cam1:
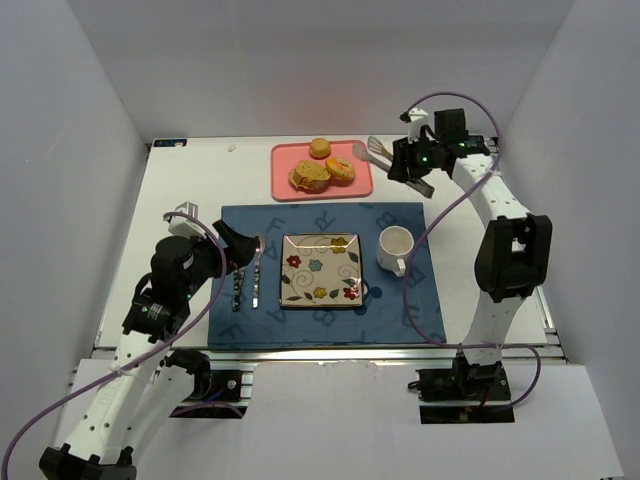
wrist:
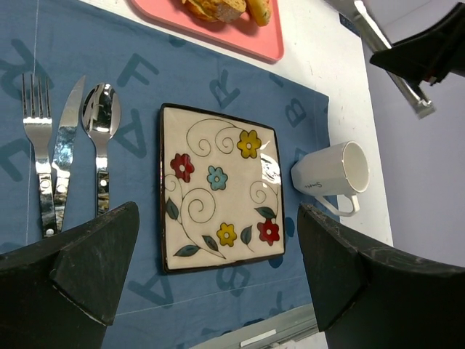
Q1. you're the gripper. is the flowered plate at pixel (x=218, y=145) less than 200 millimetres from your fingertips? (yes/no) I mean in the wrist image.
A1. no

